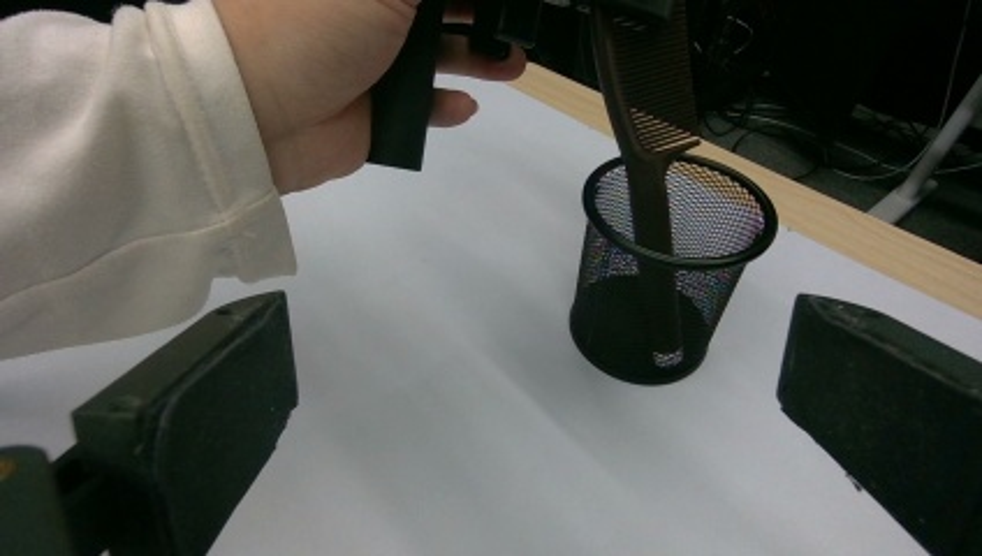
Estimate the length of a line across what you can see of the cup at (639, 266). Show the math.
Real span ≈ 7.4 cm
Edges: (581, 260), (737, 278)
Span in the image = √((737 - 581)² + (278 - 260)²) = 157 px
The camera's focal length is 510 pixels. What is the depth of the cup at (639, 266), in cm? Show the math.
Depth = focal length × real span / span in the image = 510 × 7.4 / 157 = 24.0 cm
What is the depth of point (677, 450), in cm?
25.5
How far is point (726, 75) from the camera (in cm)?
174.4
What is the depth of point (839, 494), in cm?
23.9
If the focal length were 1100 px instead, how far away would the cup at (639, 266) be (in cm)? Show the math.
Depth = focal length × real span / span in the image = 1100 × 7.4 / 157 = 51.8 cm
